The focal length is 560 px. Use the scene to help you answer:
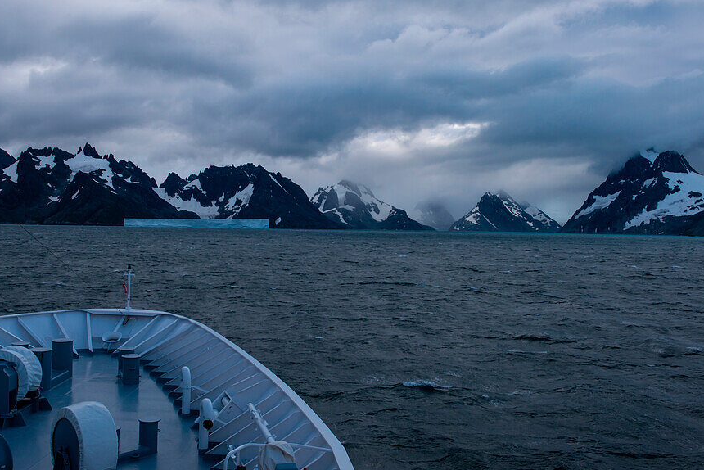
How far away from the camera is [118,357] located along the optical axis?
19.4m

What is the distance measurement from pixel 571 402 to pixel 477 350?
9671 mm

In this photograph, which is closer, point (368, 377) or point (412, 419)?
point (412, 419)

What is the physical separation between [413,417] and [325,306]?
2742cm

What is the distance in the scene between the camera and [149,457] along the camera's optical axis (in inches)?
438

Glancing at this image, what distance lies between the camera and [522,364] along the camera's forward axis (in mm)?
28720

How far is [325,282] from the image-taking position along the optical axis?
218 feet

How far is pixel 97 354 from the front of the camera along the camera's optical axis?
19.7 m

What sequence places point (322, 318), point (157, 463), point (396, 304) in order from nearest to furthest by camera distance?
point (157, 463)
point (322, 318)
point (396, 304)

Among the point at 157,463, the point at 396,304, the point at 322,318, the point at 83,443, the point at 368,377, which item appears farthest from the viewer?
the point at 396,304

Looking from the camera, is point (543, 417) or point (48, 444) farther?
point (543, 417)

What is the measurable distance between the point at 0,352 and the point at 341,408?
12.9 meters

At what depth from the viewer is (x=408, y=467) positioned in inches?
658

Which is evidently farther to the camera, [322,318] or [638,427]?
[322,318]

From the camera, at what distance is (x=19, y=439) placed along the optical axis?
1144 cm

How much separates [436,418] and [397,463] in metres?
4.18

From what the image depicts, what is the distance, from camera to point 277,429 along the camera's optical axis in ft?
37.5

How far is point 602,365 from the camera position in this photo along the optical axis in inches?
1130

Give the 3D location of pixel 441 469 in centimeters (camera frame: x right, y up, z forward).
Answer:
(262, -692, 1666)

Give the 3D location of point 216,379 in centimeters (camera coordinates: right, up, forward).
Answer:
(-381, -407, 1556)

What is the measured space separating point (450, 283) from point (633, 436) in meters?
49.1

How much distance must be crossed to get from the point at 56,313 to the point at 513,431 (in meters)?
17.3

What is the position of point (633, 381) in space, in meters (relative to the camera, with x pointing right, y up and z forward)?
(12.64, -6.61, 25.96)
